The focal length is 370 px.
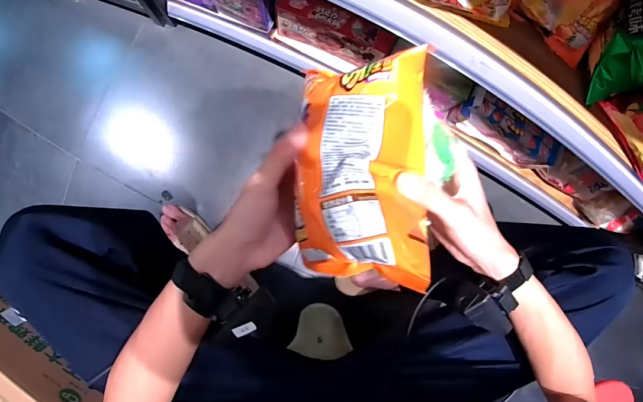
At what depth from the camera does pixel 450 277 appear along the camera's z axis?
0.503m

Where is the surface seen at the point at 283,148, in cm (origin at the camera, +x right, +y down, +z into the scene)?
(-2.9, -3.9, 27.0)

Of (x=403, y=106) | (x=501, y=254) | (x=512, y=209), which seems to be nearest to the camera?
(x=403, y=106)

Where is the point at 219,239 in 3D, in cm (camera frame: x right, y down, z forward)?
(-8.7, 3.2, 30.1)

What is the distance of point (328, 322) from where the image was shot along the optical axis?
0.749 meters

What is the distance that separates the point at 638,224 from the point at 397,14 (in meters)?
0.750

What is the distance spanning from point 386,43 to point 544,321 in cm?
46.8

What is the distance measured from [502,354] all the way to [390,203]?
12.02 inches

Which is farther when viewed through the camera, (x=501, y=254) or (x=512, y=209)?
(x=512, y=209)

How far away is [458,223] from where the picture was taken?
0.282 m

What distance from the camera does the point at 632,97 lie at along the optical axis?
32.8 cm

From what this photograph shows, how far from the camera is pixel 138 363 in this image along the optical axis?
0.975ft

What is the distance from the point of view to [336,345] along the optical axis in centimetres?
65.1

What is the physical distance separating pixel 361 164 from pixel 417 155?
0.149 ft

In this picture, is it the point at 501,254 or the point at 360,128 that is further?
the point at 501,254

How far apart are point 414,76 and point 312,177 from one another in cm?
10.4

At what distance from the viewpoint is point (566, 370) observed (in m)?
0.314

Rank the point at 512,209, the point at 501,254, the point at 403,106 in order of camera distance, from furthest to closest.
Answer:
1. the point at 512,209
2. the point at 501,254
3. the point at 403,106

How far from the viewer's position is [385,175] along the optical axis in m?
0.274

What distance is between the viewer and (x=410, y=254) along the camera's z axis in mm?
239

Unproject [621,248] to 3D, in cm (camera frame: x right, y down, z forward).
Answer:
(38.0, 5.8, 34.6)

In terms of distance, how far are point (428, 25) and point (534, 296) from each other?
0.319 m
